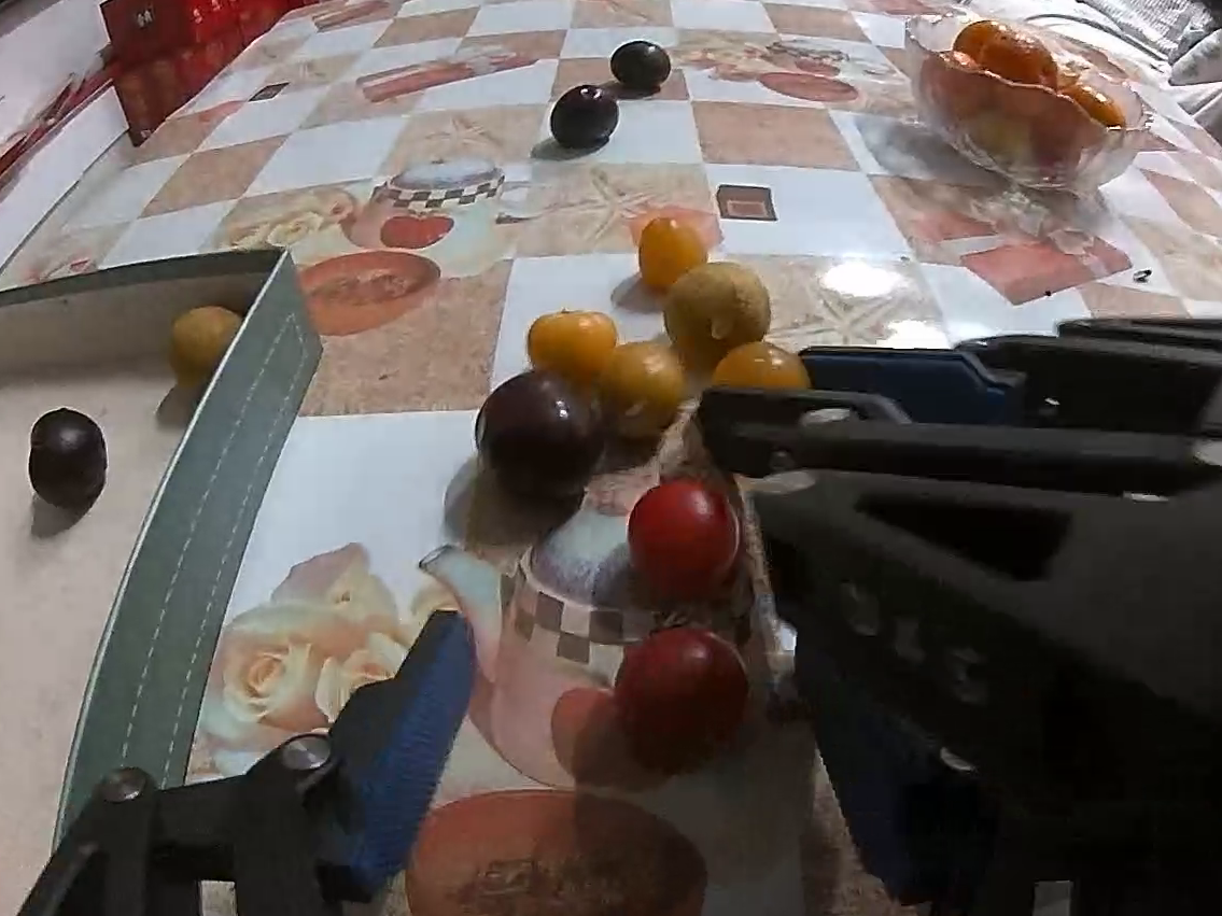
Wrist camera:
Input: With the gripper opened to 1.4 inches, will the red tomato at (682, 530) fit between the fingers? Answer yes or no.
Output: Yes.
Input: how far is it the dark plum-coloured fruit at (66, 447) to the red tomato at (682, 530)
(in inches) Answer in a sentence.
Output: As the crow flies, the dark plum-coloured fruit at (66, 447) to the red tomato at (682, 530) is 6.2 inches.
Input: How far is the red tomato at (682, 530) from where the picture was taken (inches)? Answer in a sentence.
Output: The red tomato at (682, 530) sits 4.9 inches from the camera.
